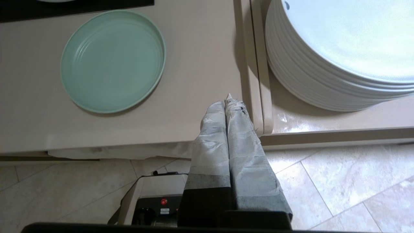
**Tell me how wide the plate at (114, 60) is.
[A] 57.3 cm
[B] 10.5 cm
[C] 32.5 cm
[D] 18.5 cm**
[D] 18.5 cm

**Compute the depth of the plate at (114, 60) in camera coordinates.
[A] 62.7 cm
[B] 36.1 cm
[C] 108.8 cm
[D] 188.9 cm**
[B] 36.1 cm

